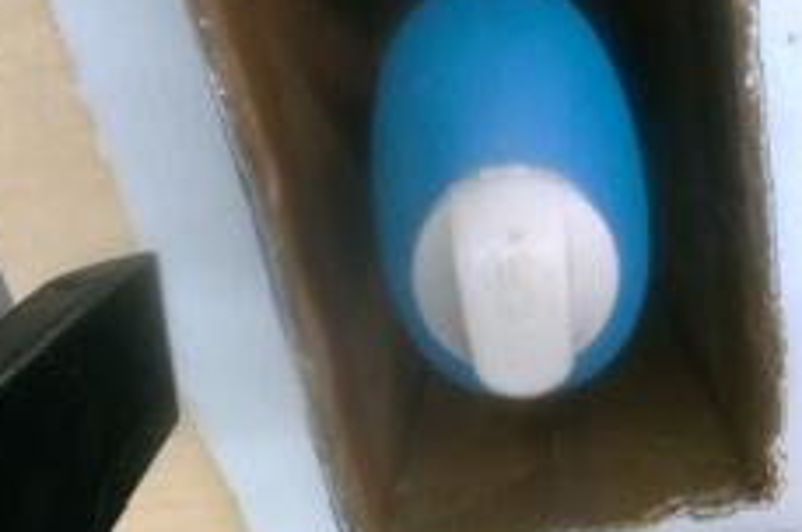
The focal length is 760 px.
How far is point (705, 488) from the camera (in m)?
0.17
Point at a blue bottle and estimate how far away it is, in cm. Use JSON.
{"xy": [506, 169], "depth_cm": 12.4}
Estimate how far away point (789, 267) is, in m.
0.31
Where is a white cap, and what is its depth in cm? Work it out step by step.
Pixel: (516, 253)
Opposite edges: (441, 204), (590, 342)
Size in pixels = sqrt((590 - 441)**2 + (342 - 204)**2) = 203 px
Physical size ~ 3.2 cm
Depth = focal length * physical size / size in pixels = 760 * 3.2 / 203 = 12.0 cm
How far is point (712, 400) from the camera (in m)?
0.19
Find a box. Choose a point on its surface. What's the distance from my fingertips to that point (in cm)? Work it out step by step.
Where the fingertips would meet: at (503, 313), depth ~ 11.4 cm
Box: at (590, 449), depth ~ 19.5 cm
Forward = object depth - fingertip depth = 19.5 - 11.4 = 8.1 cm
Right of the fingertips ~ 2.9 cm
Down from the fingertips ~ 4.0 cm
Distance = sqrt(forward**2 + right**2 + down**2) = sqrt(8.1**2 + 2.9**2 + 4.0**2) = 9.5 cm
